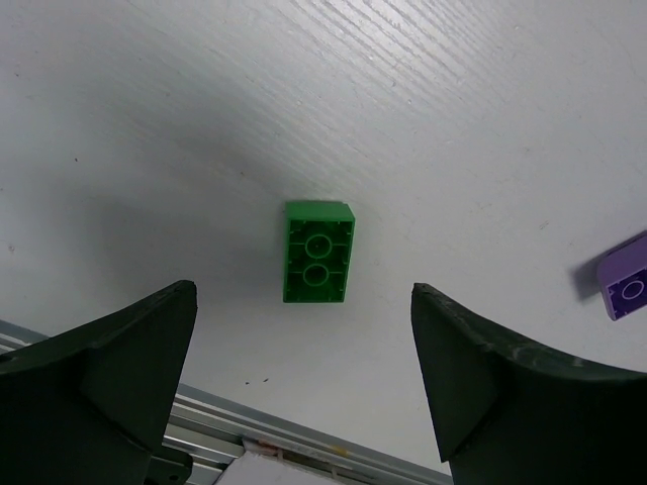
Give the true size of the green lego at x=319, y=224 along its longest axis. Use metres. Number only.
0.051
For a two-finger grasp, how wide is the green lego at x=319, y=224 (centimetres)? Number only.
3.1
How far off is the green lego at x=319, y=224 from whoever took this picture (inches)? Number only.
7.4
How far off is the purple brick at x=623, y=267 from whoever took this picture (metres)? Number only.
0.227
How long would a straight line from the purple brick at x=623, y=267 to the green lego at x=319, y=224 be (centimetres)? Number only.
18.1
